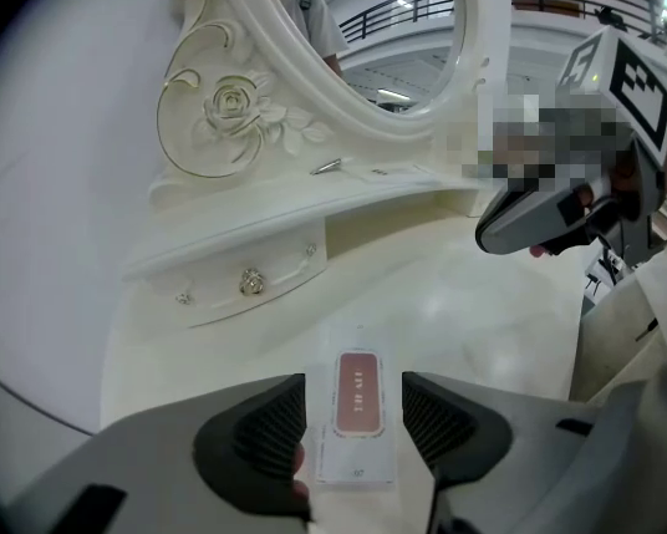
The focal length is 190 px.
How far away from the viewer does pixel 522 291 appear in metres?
0.189

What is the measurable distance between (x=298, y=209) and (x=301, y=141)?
5.87 inches

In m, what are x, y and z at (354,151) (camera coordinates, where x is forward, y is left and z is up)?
(0.275, -0.029, 0.184)

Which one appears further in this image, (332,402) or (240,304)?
(240,304)

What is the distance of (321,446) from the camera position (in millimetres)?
84

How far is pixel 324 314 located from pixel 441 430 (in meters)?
0.140

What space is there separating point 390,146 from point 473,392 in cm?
36.1

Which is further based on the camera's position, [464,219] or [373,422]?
[464,219]

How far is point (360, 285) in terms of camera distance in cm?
21.0

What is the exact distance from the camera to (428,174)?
0.263 meters

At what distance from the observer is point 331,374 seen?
122mm

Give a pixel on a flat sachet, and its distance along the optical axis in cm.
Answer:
(356, 426), 9.2 cm

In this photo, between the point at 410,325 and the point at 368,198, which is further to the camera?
the point at 368,198

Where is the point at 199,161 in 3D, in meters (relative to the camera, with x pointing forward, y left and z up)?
(0.180, 0.152, 0.120)

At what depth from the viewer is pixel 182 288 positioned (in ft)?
0.450

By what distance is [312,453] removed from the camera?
0.267ft

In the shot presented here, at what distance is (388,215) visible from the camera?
0.365 meters

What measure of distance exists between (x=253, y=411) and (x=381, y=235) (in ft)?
0.946
